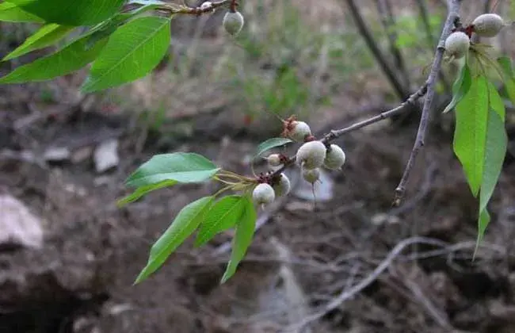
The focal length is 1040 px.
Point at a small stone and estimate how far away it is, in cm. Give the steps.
Location: (106, 155)
Edge pixels: (99, 173), (113, 139)
Size in pixels = √((113 - 99)² + (173 - 139)²) = 37 px
Actual size ≈ 5.2 cm
Depth = focal length × actual size / size in pixels = 1040 × 5.2 / 37 = 146.2 cm
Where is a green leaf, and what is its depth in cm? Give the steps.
Location: (494, 147)
Edge pixels: (482, 209), (494, 86)
Size in pixels = √((494 - 482)² + (209 - 86)²) = 124 px
Actual size ≈ 6.8 cm
Depth = focal length × actual size / size in pixels = 1040 × 6.8 / 124 = 57.0 cm
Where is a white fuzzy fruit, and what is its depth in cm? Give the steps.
Location: (311, 155)
Edge pixels: (298, 164), (325, 145)
Size in pixels = √((325 - 298)² + (164 - 145)²) = 33 px
Actual size ≈ 1.6 cm
Depth = focal length × actual size / size in pixels = 1040 × 1.6 / 33 = 50.4 cm
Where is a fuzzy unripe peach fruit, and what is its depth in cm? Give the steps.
Location: (488, 24)
Edge pixels: (474, 27), (503, 22)
Size in pixels = √((503 - 474)² + (27 - 22)²) = 29 px
Actual size ≈ 1.6 cm
Depth = focal length × actual size / size in pixels = 1040 × 1.6 / 29 = 57.4 cm
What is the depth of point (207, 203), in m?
0.552
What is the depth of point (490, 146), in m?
0.568
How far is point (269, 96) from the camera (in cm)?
144.9
